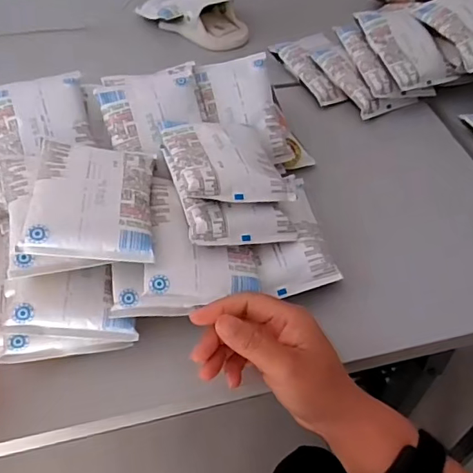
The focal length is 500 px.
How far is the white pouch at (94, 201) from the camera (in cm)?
41.5
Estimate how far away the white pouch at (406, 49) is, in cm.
65.4
